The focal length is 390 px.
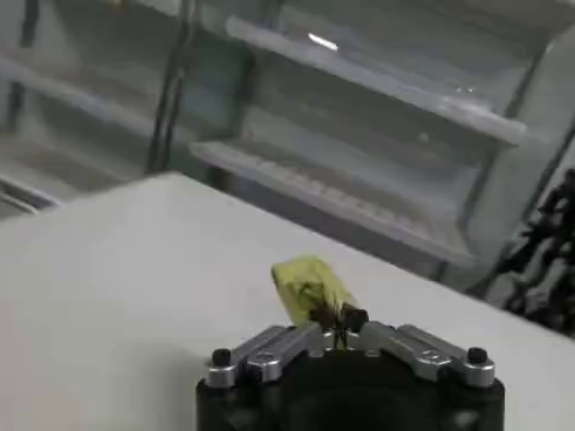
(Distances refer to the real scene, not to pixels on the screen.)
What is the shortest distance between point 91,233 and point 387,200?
1041mm

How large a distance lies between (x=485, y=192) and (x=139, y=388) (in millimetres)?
1210

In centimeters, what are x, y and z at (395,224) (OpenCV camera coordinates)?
(31.6, 2.6, 111.0)

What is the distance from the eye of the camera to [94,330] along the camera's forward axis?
322 millimetres

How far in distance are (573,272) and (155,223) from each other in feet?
3.596

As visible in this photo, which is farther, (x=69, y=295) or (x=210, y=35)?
(x=210, y=35)

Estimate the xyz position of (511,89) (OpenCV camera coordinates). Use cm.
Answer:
(79.7, -44.8, 132.1)

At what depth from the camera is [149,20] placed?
4.933ft

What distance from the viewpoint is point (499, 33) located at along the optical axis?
1.284 metres

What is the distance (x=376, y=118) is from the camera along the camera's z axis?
140.2 cm

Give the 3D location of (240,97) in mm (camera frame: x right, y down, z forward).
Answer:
(-170, -434, 1446)

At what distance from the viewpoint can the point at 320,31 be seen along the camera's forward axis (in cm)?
140.9

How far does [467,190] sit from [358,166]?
408 mm

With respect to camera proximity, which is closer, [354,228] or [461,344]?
[461,344]

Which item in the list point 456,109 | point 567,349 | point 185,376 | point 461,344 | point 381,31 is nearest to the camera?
point 185,376

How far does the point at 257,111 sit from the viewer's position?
59.06 inches

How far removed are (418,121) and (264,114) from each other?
0.577 metres

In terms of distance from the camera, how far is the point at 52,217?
45.6cm

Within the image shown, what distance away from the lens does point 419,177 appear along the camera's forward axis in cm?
141.6

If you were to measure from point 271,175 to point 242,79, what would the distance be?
17.73 inches

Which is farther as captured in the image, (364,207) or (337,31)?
(337,31)

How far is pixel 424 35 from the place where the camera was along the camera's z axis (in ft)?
4.388

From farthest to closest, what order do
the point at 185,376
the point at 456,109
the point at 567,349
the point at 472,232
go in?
the point at 472,232, the point at 456,109, the point at 567,349, the point at 185,376
